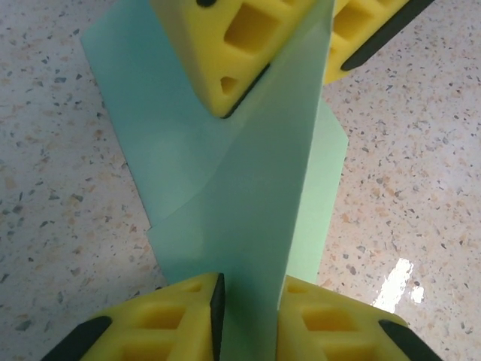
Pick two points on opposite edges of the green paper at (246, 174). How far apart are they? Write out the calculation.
Actual span ≈ 8.8 cm
Edge pixels: (137, 185), (341, 166)
Apparent span = √((341 − 137)² + (185 − 166)²) = 205 px
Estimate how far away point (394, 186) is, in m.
0.131
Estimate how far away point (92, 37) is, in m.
0.138
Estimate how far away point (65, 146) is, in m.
0.118
